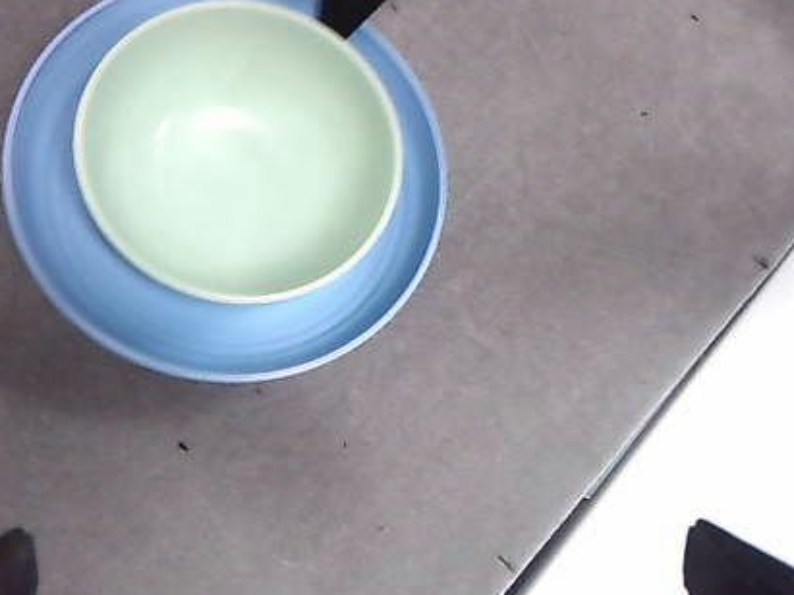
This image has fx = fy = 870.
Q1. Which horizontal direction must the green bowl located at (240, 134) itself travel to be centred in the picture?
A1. right

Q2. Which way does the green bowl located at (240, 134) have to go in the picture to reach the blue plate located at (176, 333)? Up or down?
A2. down

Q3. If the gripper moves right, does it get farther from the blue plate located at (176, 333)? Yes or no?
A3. yes

